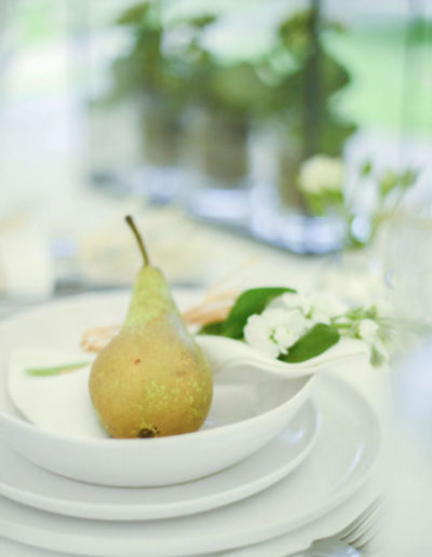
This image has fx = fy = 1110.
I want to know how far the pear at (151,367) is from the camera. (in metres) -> 0.620 m
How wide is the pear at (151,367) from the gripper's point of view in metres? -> 0.066 m
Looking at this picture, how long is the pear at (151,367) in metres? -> 0.125 m
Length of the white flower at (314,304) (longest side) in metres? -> 0.040 m
